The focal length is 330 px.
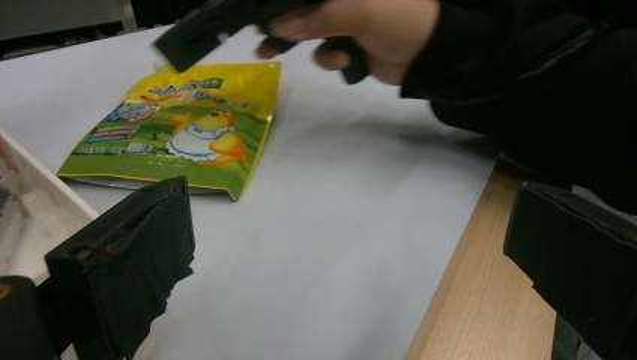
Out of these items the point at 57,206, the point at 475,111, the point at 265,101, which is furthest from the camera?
the point at 265,101

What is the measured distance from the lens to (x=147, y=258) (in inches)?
2.66

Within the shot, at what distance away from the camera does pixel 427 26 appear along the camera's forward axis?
22.3cm

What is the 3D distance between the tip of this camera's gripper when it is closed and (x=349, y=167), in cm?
17.3

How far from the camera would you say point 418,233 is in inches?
9.36

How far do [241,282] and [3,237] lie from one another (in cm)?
13.4

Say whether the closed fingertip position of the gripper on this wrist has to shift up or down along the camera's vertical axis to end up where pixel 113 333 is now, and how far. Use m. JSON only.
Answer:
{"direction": "down", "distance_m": 0.020}

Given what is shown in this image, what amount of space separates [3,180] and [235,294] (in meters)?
0.161

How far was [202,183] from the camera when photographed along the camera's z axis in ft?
0.753

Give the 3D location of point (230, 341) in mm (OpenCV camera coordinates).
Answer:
(-45, 83, 167)

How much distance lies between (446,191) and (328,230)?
0.115 metres

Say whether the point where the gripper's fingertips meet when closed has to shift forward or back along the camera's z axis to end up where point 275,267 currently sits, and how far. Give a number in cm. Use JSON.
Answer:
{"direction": "forward", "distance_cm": 8.9}

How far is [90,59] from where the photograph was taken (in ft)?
1.285

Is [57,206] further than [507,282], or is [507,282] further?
[507,282]

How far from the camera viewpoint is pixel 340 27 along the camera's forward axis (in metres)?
0.214

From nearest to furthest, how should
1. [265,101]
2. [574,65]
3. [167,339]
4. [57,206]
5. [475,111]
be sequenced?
[167,339], [57,206], [574,65], [475,111], [265,101]

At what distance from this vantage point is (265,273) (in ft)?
0.652

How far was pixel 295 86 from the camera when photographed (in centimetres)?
38.7

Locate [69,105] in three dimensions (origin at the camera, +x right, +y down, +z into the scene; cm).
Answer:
(-24.1, -7.3, 31.4)

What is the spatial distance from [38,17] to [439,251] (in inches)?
73.48

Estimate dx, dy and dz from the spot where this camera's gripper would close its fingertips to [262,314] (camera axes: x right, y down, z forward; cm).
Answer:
(-4.1, 6.6, 6.6)

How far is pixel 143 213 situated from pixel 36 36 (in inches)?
74.42

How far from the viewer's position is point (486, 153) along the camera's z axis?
325 mm

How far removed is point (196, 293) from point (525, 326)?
8.22 inches

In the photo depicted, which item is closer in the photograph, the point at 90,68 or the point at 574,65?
the point at 574,65

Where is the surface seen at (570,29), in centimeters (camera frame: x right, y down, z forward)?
(16.8, -10.1, 21.6)
